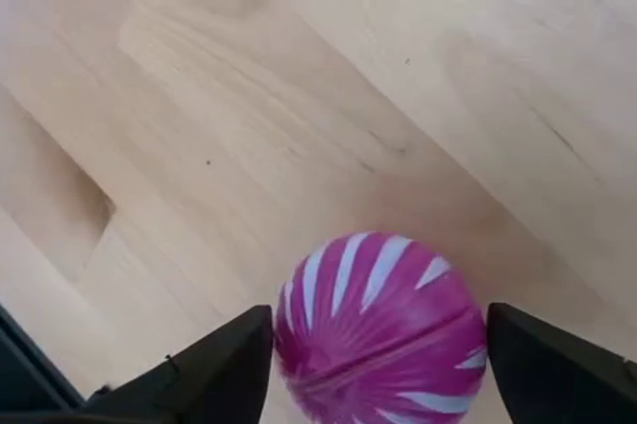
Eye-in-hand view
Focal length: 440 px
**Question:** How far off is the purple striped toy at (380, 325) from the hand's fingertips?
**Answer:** 0.015 metres

